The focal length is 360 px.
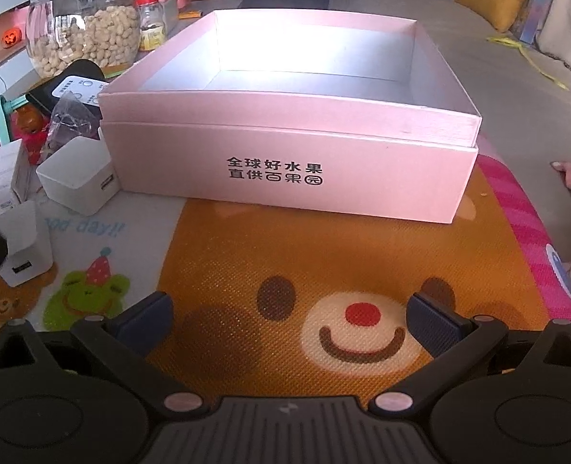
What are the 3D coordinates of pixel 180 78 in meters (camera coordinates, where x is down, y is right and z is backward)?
(-0.116, -0.080, -0.248)

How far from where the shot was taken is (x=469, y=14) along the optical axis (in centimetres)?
99.8

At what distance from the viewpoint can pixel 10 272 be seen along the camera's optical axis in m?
0.151

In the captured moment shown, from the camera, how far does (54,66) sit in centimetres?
56.4

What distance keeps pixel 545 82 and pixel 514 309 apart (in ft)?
2.248

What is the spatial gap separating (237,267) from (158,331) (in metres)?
0.062

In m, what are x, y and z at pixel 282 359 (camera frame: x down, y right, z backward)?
(0.052, -0.001, -0.139)

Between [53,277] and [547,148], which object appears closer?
[53,277]

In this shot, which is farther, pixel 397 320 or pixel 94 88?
pixel 94 88

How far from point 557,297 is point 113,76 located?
1.509 ft

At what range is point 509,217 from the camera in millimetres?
192

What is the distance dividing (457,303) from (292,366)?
0.268 ft

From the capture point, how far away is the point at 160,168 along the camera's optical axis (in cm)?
19.1

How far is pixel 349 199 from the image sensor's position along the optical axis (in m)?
0.185

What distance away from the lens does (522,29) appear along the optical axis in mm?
863

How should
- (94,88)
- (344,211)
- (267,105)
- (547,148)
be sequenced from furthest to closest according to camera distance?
(547,148)
(94,88)
(344,211)
(267,105)

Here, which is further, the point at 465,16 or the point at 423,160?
the point at 465,16

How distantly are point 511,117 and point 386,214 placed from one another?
16.24 inches

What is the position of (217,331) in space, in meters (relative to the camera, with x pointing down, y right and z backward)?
(0.043, -0.029, -0.148)

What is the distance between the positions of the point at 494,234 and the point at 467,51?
0.692 metres

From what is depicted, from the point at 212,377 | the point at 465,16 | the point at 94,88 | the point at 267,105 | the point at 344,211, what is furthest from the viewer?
the point at 465,16

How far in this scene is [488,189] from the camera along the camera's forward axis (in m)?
0.210

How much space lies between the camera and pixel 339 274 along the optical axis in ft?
0.552
